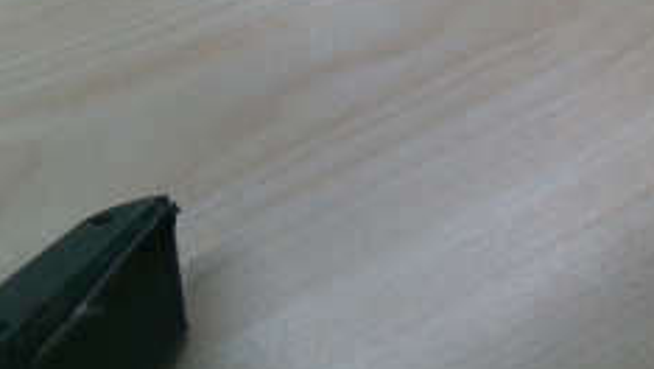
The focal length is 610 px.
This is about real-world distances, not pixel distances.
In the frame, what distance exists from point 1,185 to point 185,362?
51 mm

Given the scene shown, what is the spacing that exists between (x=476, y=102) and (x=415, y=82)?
0.013 meters

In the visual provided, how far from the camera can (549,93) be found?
0.121 m

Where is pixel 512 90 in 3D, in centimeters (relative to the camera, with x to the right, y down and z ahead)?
(3.9, -1.9, 12.2)

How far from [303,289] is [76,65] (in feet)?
0.230

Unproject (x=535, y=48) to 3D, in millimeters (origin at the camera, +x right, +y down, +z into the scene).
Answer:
(45, -29, 127)

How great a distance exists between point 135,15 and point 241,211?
56mm

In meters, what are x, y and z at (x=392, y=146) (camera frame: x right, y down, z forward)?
(0.013, -0.007, 0.118)

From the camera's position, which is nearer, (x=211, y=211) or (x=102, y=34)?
(x=211, y=211)

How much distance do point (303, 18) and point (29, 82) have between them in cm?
5.8

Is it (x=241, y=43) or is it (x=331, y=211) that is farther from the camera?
(x=241, y=43)

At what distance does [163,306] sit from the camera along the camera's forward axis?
0.285 feet

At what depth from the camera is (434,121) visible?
12.0 centimetres

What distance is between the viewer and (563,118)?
118 millimetres

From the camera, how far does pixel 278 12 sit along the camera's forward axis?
0.448ft

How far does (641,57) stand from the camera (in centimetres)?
12.4

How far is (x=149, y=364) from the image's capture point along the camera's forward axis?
0.083 m

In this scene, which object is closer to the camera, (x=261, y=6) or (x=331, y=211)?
(x=331, y=211)

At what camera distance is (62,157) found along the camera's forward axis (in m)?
0.123

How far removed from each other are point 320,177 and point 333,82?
2.2cm

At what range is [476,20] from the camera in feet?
0.431
